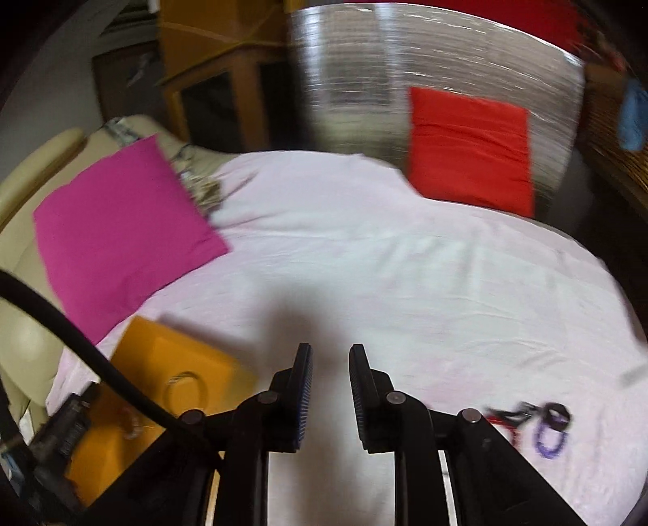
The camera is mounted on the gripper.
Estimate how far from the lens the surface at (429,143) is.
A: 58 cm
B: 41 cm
A
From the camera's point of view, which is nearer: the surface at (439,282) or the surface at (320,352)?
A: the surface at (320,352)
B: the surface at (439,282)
A
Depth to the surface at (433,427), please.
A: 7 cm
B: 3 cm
A
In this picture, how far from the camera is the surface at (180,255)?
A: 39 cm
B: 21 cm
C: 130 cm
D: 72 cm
A
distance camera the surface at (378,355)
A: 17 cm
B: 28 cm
B
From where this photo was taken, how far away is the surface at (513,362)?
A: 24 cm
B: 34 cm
A
